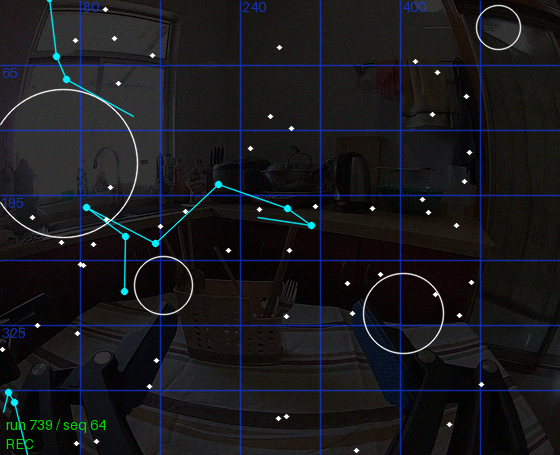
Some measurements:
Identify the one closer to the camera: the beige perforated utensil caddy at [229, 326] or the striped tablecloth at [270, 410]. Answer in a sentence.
Of the beige perforated utensil caddy at [229, 326] and the striped tablecloth at [270, 410], the shallower in depth is the striped tablecloth.
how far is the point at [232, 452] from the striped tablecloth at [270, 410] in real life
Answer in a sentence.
The distance of the striped tablecloth at [270, 410] from the point at [232, 452] is about 9.5 cm.
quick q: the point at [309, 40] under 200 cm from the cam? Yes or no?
yes
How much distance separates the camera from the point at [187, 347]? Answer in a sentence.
The distance from the camera to the point at [187, 347] comes out to 41.7 cm.
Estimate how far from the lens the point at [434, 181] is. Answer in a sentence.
The camera depth at the point at [434, 181] is 102.6 cm.
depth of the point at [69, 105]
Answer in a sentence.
The estimated depth of the point at [69, 105] from the camera is 100.3 cm.
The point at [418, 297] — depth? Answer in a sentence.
Measured from the camera, the point at [418, 297] is 65.5 cm away.
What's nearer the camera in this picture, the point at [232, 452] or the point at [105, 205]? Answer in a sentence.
When the point at [232, 452] and the point at [105, 205] are compared by distance to the camera, the closer is the point at [232, 452].
